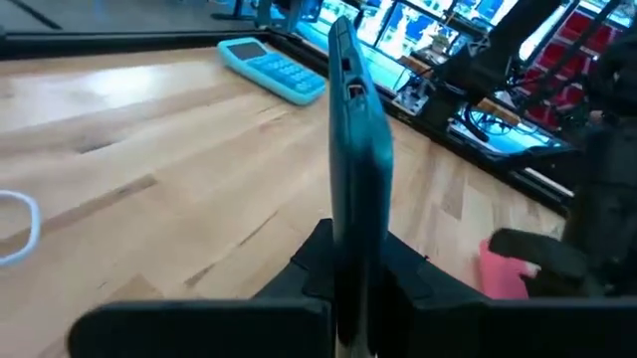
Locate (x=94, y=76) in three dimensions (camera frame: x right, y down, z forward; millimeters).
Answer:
(-234, -109, 328)

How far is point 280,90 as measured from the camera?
449mm

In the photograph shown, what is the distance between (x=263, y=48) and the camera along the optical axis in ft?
1.673

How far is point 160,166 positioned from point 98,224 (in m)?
0.074

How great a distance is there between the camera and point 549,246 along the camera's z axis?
219mm

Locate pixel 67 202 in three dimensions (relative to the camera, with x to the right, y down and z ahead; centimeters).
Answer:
(-16.8, 1.4, 21.0)

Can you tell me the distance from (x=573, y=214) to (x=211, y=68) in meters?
0.443

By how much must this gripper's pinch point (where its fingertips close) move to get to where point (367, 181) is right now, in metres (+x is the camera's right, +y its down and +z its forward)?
(-0.001, -0.019, -0.050)

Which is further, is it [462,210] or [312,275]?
[462,210]

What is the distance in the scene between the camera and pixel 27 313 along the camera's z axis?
15.7 cm

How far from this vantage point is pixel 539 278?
0.817 ft

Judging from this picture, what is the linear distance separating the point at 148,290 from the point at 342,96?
17.8 centimetres

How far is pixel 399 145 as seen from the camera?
48.7 centimetres

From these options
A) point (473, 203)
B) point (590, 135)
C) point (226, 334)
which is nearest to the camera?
point (226, 334)

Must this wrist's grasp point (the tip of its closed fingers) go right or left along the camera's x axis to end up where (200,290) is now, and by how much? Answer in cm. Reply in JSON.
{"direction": "left", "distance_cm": 8.5}

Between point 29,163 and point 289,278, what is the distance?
0.252 meters

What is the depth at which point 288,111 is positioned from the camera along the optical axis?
432 mm

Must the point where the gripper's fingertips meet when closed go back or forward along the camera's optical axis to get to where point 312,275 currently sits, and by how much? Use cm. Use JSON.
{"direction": "back", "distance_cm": 4.2}

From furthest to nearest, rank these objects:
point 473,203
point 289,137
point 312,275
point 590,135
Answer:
1. point 473,203
2. point 289,137
3. point 590,135
4. point 312,275

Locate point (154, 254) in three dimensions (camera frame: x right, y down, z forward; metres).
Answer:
(-0.107, 0.047, 0.207)

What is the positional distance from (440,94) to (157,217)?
51.7cm

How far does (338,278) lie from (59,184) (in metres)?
0.236

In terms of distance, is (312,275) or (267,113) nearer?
(312,275)

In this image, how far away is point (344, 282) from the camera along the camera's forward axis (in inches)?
2.79

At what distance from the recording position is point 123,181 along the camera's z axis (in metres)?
0.242

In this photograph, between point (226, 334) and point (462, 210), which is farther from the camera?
point (462, 210)

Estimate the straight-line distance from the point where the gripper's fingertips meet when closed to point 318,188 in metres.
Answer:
0.218
